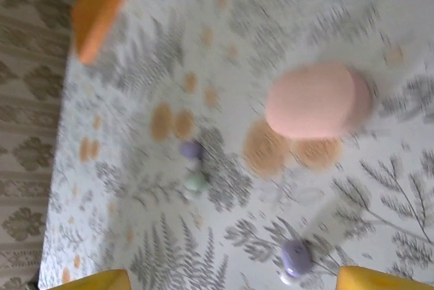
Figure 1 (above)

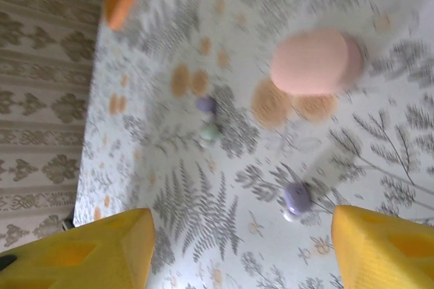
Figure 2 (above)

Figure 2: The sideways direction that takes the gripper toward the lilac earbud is right.
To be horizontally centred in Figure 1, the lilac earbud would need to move left.
